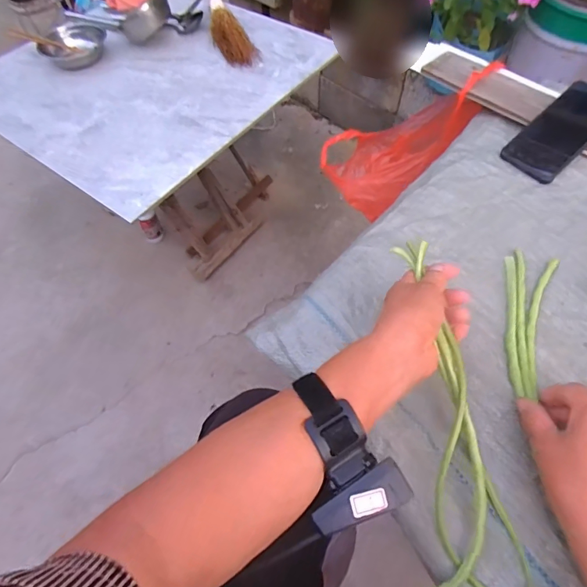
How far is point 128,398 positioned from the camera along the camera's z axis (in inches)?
46.67

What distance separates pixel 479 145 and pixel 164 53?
93.9cm

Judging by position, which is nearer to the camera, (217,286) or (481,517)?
(481,517)

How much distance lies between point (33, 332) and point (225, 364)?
23.00 inches

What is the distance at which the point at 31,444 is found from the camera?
42.80 inches

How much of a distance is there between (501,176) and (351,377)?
1.392 ft

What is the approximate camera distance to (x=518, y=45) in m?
1.08

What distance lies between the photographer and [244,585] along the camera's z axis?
20.61 inches

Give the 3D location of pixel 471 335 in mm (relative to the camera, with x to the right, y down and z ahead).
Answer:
(194, 44, 463)

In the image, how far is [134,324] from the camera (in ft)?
4.24

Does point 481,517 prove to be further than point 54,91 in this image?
No

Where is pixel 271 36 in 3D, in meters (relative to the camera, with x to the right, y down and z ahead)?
(-0.065, -0.770, 1.204)

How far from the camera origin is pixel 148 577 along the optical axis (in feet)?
0.82

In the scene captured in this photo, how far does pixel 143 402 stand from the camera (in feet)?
3.95

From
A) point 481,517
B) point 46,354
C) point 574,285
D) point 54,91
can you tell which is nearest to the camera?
point 481,517

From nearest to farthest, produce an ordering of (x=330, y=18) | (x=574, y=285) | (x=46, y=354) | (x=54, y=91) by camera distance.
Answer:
(x=574, y=285) → (x=54, y=91) → (x=46, y=354) → (x=330, y=18)

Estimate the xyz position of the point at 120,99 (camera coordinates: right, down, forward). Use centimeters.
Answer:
(-45.1, -50.9, 106.4)

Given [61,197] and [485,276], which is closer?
[485,276]

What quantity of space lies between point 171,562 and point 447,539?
227 mm

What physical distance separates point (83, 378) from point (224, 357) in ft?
1.31

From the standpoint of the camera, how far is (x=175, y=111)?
102.1cm

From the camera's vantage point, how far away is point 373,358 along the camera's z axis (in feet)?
1.05

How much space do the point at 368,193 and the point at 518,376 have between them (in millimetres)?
529
